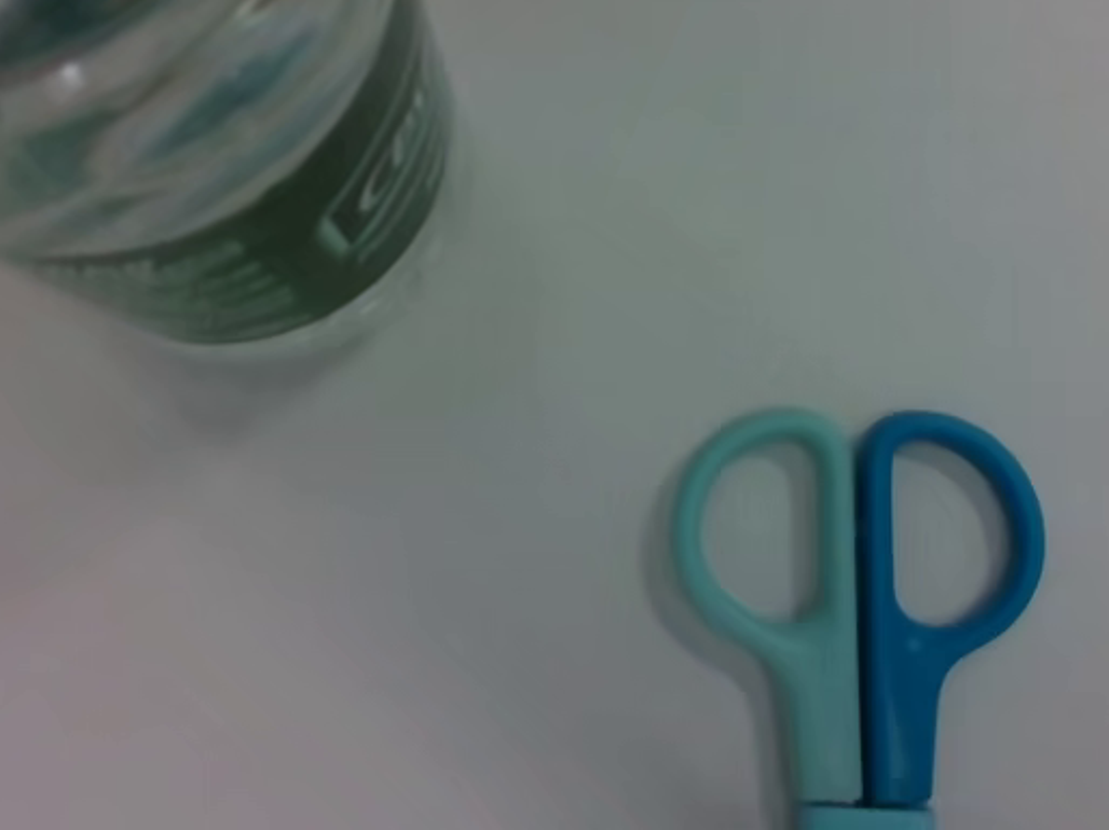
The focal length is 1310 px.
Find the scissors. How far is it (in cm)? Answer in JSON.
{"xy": [857, 669], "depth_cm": 19.1}
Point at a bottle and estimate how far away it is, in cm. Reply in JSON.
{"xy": [173, 102], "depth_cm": 10.7}
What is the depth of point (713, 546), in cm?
19.7
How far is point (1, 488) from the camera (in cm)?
20.0
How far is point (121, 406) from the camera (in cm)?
20.2
